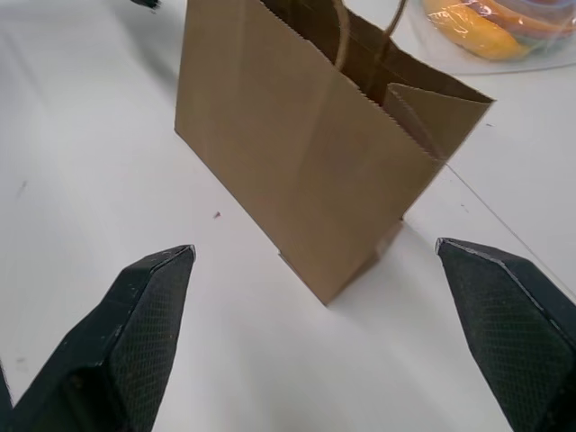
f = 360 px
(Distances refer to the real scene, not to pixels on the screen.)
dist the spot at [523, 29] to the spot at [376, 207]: 44.4 cm
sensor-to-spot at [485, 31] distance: 45.5 cm
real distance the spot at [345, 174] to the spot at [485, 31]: 40.8 cm
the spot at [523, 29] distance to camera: 45.6 cm
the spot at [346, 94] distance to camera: 17.5 cm
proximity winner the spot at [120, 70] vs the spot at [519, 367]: the spot at [519, 367]
